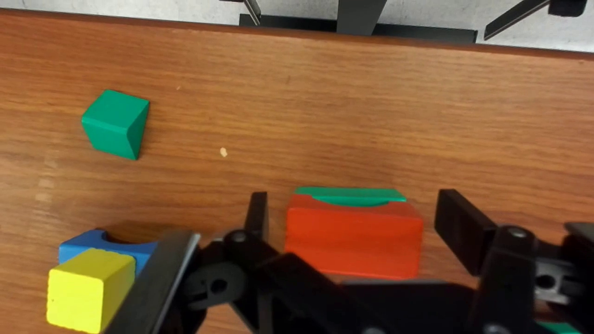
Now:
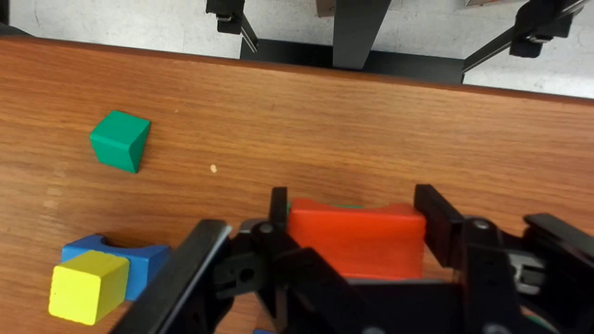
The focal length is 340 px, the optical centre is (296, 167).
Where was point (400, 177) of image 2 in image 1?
[437, 156]
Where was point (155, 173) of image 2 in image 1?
[158, 159]
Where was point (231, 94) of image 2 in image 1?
[240, 67]
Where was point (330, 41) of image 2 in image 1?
[333, 15]
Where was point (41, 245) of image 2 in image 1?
[36, 242]
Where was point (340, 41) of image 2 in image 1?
[345, 12]
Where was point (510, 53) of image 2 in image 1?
[549, 12]
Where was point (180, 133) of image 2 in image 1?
[183, 114]
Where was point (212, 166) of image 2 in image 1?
[222, 149]
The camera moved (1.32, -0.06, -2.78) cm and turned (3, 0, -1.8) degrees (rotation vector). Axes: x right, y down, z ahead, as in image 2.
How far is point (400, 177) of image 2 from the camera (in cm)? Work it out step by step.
Same point in image 1: (437, 156)
Lens distortion: small
Corrected for the turn = (437, 156) rotated by (-3, 0, 1.8) degrees = (437, 178)
Disparity in x = 437 − 400 = 37 px
Pixels from centre = 437 − 296 = 141 px
Depth = (focal length × move right − pixels from centre × move ahead) / disparity = (340 × 1.32 − 141 × (-2.78)) / 37 = (448.8 − (-391.98)) / 37 = 840.78 / 37 = 22.7 cm
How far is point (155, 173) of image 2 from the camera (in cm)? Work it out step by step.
Same point in image 1: (158, 159)
Lens distortion: small
Corrected for the turn = (158, 159) rotated by (-3, 0, 1.8) degrees = (158, 172)
Disparity in x = 158 − 155 = 3 px, too small to triangulate
Depth by eye ≈ 25.2 cm
